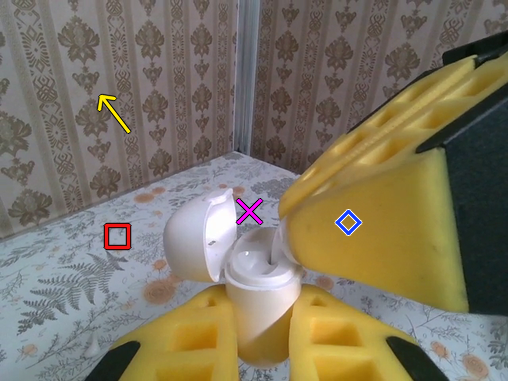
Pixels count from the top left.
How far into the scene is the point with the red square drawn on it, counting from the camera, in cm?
roughly 53.5 cm

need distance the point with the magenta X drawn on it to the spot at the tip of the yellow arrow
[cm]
roughly 36.1 cm

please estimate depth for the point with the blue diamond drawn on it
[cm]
roughly 6.6 cm

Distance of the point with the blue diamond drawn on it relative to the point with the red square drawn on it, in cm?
roughly 54.2 cm

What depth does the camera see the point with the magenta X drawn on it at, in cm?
roughly 63.5 cm

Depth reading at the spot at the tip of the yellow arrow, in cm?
roughly 58.7 cm

